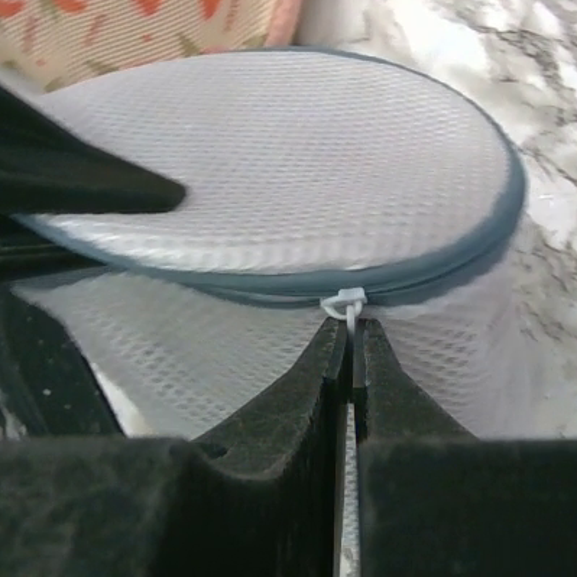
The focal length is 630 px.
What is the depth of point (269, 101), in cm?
19.0
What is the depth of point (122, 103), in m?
0.182
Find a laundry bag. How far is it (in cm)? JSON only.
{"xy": [347, 168], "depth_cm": 17.0}
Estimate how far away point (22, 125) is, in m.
0.153
